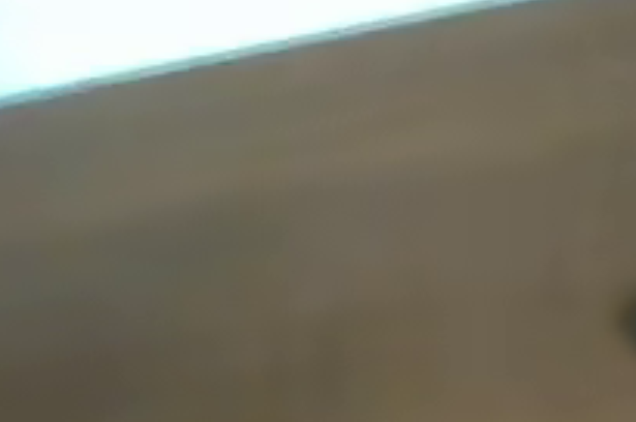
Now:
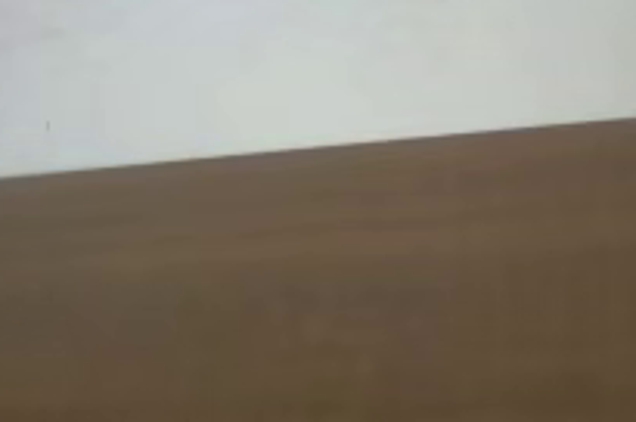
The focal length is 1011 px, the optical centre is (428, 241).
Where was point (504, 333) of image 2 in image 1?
[497, 240]
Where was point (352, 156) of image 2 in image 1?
[337, 48]
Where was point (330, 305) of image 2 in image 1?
[358, 222]
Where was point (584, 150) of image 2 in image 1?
[536, 28]
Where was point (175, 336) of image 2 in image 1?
[243, 265]
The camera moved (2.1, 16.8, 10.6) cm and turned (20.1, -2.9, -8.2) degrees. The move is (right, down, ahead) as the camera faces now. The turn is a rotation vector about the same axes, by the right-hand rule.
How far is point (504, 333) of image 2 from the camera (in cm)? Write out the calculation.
Same point in image 1: (497, 240)
Lens distortion: small
Corrected for the turn = (497, 240) rotated by (-20.1, 2.9, 8.2) degrees = (528, 624)
Disparity in y = 624 - 333 = 291 px
Pixels from centre = 624 - 241 = 383 px
Depth = (focal length * move down - pixels from centre * move ahead) / disparity = (1011 * 16.8 - 383 * 10.6) / 291 = (16984.8 - 4059.8) / 291 = 12925 / 291 = 44.4 cm
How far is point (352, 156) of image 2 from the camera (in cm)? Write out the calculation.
Same point in image 1: (337, 48)
Lens distortion: small
Corrected for the turn = (337, 48) rotated by (-20.1, 2.9, 8.2) degrees = (392, 398)
Disparity in y = 398 - 156 = 242 px
Pixels from centre = 398 - 241 = 157 px
Depth = (focal length * move down - pixels from centre * move ahead) / disparity = (1011 * 16.8 - 157 * 10.6) / 242 = (16984.8 - 1664.2) / 242 = 15320.6 / 242 = 63.3 cm
